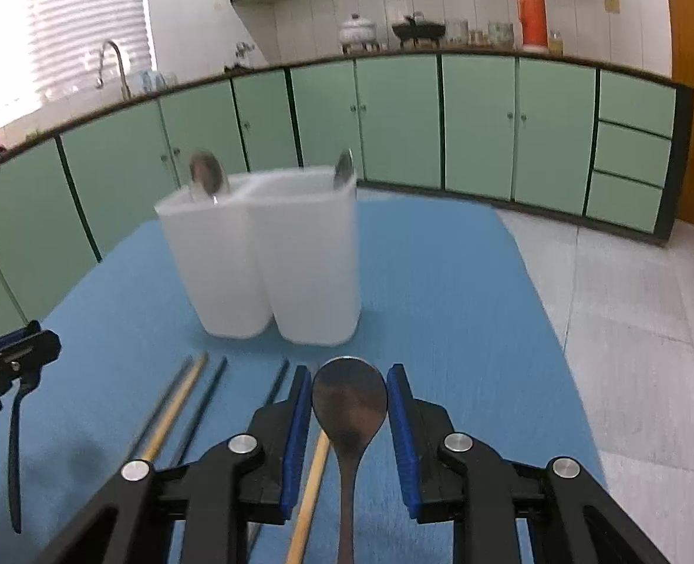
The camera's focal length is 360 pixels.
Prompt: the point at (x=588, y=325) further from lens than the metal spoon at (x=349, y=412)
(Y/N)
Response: Y

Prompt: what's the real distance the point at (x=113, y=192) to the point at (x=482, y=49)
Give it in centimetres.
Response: 170.6

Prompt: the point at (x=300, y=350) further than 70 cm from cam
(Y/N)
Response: N

